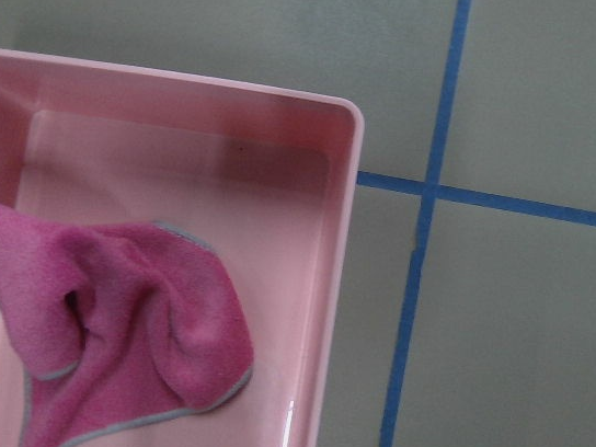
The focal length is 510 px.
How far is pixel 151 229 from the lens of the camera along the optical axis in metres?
0.359

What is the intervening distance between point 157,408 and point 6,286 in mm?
135

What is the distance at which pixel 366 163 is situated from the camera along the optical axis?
1.220ft

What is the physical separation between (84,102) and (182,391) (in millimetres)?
207

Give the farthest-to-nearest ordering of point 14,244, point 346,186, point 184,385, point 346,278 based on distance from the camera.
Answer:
1. point 346,278
2. point 184,385
3. point 14,244
4. point 346,186

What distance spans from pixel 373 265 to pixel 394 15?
18.6 centimetres

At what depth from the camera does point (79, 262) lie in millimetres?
323

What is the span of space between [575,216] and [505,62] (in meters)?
0.125

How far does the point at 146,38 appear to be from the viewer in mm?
375

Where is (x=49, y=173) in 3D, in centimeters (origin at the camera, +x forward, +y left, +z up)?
(37.1, 18.1, 3.6)

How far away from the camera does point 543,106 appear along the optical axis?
14.66 inches

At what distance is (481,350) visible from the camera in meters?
0.368

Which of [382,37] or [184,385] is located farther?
[382,37]

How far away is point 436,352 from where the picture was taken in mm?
368

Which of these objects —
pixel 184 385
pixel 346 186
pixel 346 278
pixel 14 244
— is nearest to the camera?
pixel 346 186

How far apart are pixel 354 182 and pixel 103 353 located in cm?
21.1

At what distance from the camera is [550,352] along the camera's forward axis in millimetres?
368

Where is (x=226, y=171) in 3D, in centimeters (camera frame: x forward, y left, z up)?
(37.0, 5.2, 3.8)

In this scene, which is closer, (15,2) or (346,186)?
(346,186)

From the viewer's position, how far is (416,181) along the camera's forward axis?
14.62 inches

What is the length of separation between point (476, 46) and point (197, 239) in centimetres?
25.0

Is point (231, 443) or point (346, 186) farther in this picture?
point (231, 443)

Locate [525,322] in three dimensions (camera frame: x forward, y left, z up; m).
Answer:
(0.369, -0.166, -0.072)
